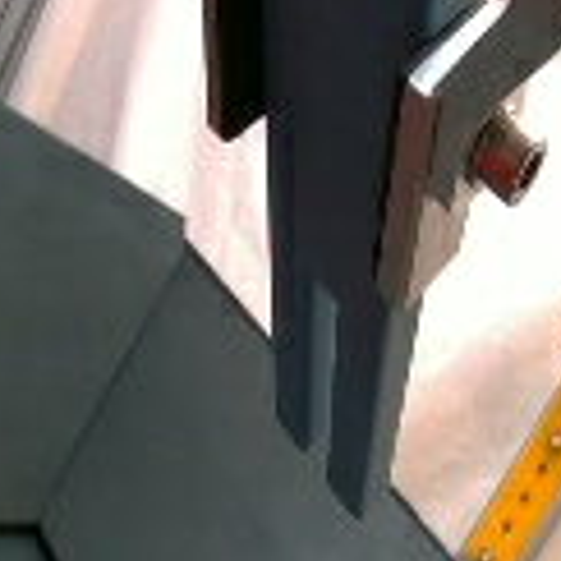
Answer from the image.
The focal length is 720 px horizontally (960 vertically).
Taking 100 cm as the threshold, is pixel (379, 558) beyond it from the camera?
no

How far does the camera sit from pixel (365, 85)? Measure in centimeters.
13.9 cm

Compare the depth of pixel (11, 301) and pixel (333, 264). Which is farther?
pixel (11, 301)

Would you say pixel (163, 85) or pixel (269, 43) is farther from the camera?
pixel (163, 85)

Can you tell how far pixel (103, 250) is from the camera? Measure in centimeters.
54.0 cm

